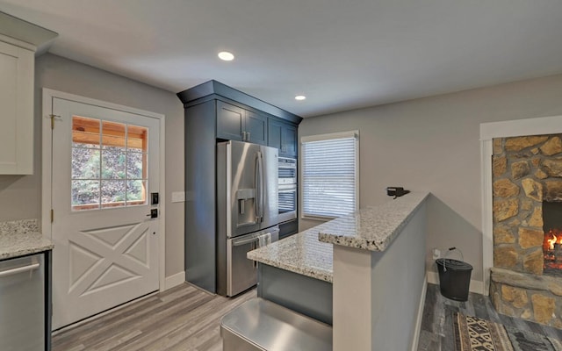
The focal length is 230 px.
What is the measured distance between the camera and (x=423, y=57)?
2.12 meters

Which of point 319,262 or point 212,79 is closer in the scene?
point 319,262

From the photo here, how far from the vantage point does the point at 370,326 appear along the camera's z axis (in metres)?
0.79

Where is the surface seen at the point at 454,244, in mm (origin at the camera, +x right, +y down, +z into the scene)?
(2195, 872, 2969)

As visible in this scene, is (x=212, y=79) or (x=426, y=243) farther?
(x=426, y=243)

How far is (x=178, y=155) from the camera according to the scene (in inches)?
120

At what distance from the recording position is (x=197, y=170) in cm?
297

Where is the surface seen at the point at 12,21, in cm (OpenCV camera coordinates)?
(-183, -105, 160)

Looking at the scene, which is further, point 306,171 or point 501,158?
point 306,171

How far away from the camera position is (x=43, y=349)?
154cm

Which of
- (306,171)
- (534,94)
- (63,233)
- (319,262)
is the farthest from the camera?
(306,171)

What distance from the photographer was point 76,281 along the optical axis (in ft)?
7.25

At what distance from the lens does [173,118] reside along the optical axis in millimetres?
3000

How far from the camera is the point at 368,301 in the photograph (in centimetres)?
78

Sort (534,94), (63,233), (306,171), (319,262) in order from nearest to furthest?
1. (319,262)
2. (63,233)
3. (534,94)
4. (306,171)

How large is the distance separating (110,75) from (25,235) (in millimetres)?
1637

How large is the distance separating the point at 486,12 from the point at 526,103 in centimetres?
177

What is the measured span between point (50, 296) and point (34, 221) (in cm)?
82

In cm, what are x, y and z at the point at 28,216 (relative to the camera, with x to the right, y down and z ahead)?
(-212, 34, 197)

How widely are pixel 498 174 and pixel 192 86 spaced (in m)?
3.74

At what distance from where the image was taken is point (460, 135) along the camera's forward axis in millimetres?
2947

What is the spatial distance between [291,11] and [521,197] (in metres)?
3.17

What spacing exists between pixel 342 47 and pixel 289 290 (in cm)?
189
